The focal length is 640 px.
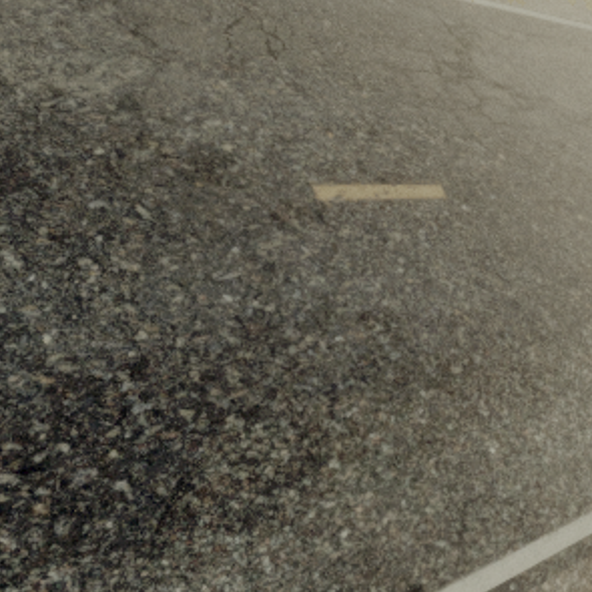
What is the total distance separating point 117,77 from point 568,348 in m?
5.42

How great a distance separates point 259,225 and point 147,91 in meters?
1.59

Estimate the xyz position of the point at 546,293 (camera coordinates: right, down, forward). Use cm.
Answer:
(286, -5, 723)

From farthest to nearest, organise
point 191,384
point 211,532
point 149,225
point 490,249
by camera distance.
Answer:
1. point 490,249
2. point 149,225
3. point 191,384
4. point 211,532

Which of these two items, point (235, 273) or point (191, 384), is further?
point (235, 273)

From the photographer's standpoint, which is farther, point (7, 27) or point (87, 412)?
point (7, 27)

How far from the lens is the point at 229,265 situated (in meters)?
5.33

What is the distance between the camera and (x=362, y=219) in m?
6.30

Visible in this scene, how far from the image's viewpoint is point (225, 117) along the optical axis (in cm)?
602

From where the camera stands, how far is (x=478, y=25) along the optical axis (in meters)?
9.43

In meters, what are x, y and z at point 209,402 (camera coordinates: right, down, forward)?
(-0.62, 0.75, 4.78)

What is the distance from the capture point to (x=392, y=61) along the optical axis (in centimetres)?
781

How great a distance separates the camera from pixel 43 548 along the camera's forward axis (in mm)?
3939

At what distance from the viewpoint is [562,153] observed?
8.78 m

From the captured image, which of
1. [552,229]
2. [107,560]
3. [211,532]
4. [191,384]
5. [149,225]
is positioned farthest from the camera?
[552,229]

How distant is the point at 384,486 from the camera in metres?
5.23

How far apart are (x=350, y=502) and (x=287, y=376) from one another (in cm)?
106

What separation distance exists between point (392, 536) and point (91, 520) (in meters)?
2.29

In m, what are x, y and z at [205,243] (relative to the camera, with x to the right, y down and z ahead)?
(-0.74, -0.45, 5.30)

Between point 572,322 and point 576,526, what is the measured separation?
7.38 ft

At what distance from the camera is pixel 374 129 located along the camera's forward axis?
7007 mm

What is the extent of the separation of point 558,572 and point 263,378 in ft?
10.9

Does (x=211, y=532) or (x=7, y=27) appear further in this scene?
(x=7, y=27)
